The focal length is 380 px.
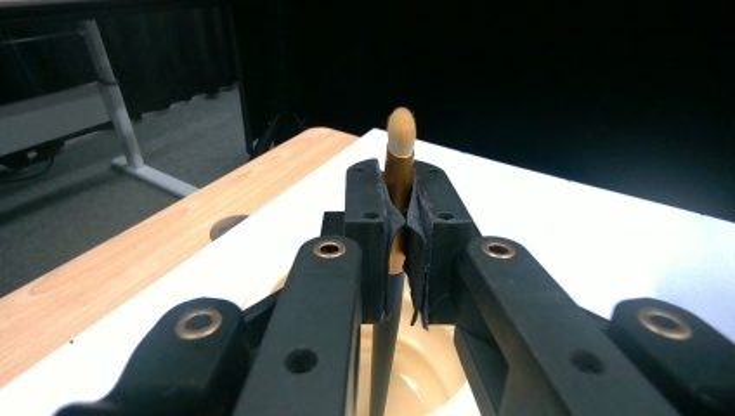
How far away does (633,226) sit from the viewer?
1.193 ft

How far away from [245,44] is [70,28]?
0.69 metres

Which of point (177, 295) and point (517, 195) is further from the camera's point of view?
point (517, 195)

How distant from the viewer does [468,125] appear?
946 mm

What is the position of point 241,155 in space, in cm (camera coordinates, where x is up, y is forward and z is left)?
(26.6, 187.4, 62.7)

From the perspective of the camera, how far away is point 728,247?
0.34 metres

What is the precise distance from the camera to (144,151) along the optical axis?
73.21 inches

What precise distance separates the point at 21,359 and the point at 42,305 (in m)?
0.05

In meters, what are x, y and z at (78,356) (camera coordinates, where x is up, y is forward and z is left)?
(-0.090, 0.227, 0.176)

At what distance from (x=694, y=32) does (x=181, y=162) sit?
6.079 ft

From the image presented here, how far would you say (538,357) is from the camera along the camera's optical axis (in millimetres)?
51

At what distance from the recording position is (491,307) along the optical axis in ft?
0.21

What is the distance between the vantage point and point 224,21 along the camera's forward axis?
2.35 m

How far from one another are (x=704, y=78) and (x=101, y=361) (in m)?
0.93

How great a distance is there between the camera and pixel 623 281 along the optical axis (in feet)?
1.00

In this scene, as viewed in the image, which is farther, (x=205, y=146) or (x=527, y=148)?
(x=205, y=146)

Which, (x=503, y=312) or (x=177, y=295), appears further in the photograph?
(x=177, y=295)
